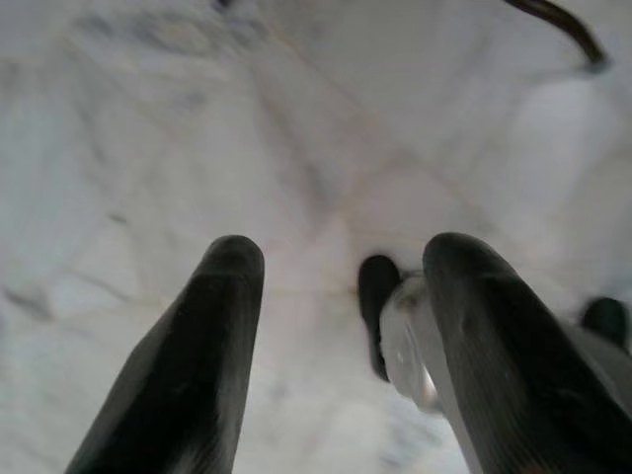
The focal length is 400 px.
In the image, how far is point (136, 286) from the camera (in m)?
0.720

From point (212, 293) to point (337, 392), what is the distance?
2.082ft

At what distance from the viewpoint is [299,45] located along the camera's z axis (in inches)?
26.80

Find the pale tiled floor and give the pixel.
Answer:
(198, 118)

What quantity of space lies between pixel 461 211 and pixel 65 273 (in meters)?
0.735

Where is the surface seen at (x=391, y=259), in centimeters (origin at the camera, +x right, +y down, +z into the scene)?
(12.4, 3.8, 64.6)

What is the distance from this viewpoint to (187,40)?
73.2 centimetres

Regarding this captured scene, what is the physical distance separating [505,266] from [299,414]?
0.652 metres

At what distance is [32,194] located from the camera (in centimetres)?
82.4

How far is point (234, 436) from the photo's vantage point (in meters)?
0.070

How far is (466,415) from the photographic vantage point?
0.077m

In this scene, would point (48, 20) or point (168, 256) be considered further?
point (48, 20)

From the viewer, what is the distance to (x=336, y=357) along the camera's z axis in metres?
0.654

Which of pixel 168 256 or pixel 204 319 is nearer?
pixel 204 319

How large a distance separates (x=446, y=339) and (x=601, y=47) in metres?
0.749

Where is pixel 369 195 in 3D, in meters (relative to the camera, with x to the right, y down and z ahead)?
(0.090, -0.066, 0.655)

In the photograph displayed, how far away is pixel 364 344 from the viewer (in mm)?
648

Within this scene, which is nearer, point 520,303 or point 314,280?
point 520,303
